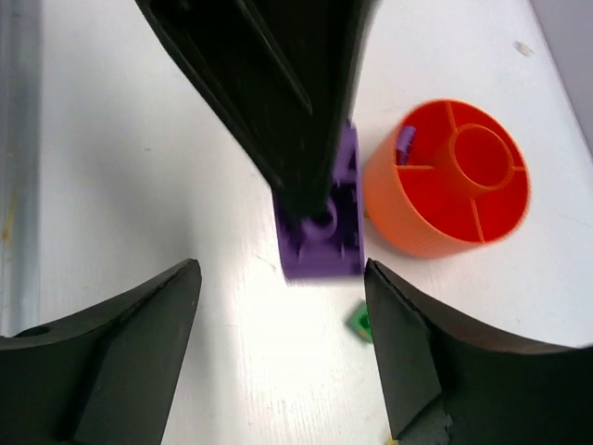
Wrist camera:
Could you tell me how far to the left or right the small green square brick seen at (359, 324) is from the fingers?
1: right by 67 millimeters
2: left by 67 millimeters
Answer:
1: right by 67 millimeters
Which side would I find the purple brick seen at (320, 246) on relative to my fingers, left or right?
1: right
2: left
Answer:
1: right
How far forward until the jaws are level with the small green square brick seen at (359, 324)?
1: 36 millimeters
2: 71 millimeters
Answer:
2: 71 millimeters
